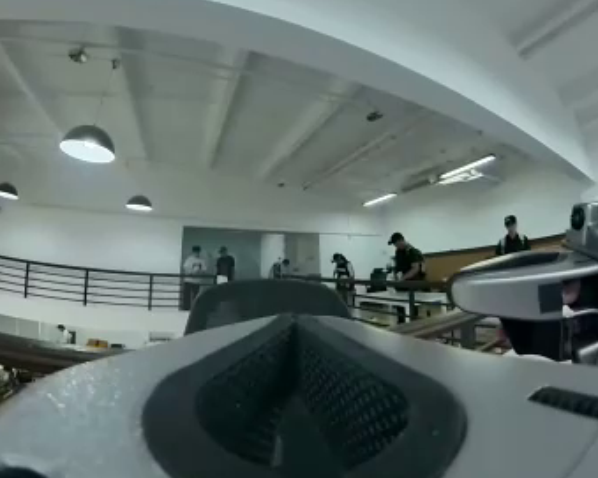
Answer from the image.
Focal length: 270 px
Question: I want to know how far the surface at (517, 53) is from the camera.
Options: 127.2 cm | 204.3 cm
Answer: 204.3 cm

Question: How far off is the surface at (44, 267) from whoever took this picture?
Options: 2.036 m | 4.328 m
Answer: 4.328 m

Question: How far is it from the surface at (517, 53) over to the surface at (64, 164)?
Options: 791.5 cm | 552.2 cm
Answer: 791.5 cm

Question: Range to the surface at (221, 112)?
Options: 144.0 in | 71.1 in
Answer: 144.0 in

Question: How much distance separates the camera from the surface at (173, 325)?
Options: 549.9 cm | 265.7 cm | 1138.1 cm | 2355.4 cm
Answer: 549.9 cm

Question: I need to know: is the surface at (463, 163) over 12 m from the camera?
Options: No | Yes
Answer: No

